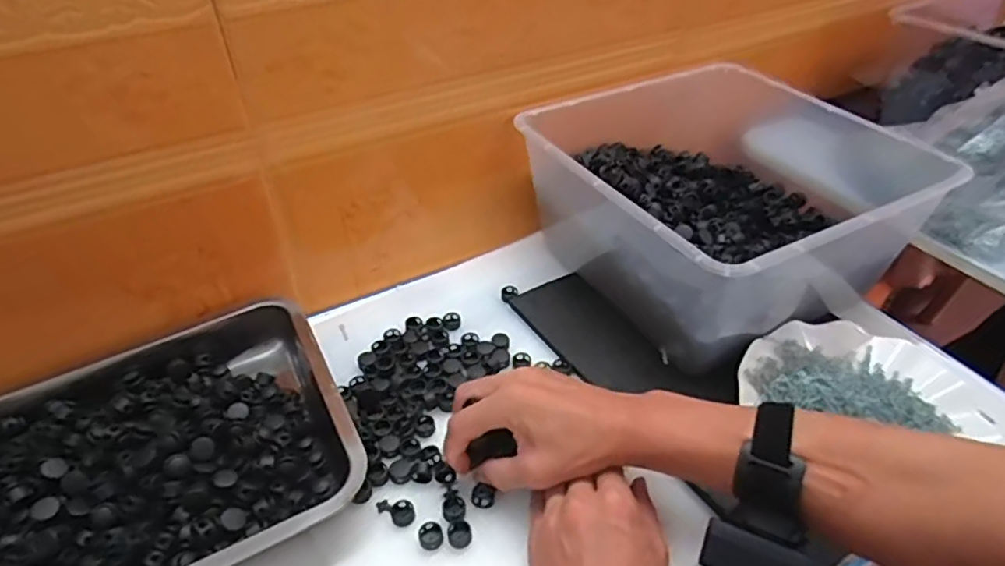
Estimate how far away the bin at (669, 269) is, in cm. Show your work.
Opposite edges: (562, 263), (955, 159)
Real span: about 40.2 cm
Apparent span = sqrt((955 - 562)^2 + (263 - 159)^2) = 407 px
Focal length: about 620 px
Depth = focal length * real span / apparent span = 620 * 40.2 / 407 = 61.2 cm
